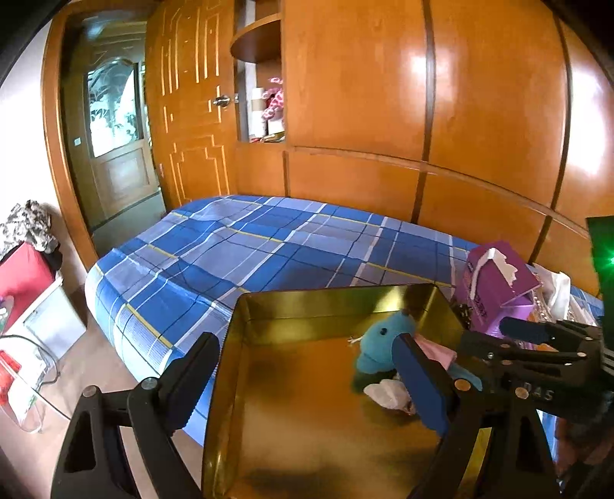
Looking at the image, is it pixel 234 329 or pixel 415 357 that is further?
pixel 234 329

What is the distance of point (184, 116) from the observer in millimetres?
1143

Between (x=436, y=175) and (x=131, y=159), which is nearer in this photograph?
(x=436, y=175)

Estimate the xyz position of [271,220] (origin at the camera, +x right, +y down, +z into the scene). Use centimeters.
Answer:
(-8.7, -12.1, 59.3)

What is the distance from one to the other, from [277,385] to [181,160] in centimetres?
165.0

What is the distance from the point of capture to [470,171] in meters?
0.429

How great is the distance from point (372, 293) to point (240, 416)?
0.230 m

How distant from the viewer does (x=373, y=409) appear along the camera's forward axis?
21.9 cm

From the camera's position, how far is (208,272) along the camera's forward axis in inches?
16.74

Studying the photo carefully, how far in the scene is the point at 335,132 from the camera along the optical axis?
0.546m

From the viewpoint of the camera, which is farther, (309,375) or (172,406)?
(309,375)

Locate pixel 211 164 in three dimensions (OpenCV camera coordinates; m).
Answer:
(-0.579, -0.640, 1.281)

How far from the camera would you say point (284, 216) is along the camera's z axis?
608 mm

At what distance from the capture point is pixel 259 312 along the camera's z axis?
0.322 m

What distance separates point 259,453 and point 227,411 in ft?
0.189

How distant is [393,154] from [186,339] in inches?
23.19

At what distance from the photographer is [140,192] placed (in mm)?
2700
